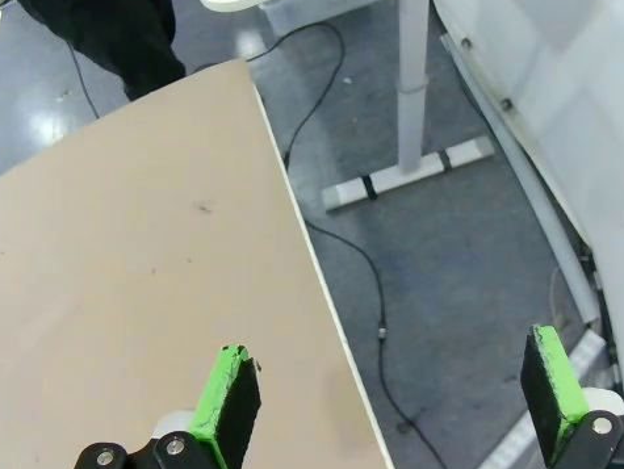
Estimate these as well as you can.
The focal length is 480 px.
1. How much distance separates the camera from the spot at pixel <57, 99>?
1.70 metres
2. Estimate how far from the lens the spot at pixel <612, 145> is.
0.84 metres
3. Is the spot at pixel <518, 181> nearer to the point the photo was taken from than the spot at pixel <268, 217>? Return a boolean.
false
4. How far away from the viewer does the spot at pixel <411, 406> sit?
1.13 metres
